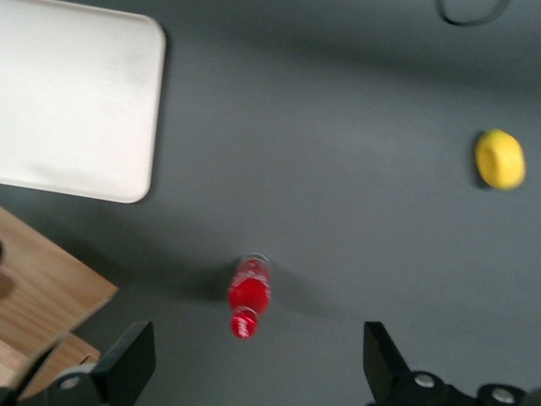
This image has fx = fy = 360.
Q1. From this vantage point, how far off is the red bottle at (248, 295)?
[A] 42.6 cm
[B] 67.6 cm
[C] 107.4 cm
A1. A

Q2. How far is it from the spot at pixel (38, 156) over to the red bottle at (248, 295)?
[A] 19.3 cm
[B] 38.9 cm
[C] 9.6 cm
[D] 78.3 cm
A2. B

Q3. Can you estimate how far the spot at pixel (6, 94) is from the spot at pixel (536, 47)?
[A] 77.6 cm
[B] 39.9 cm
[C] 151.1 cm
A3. A

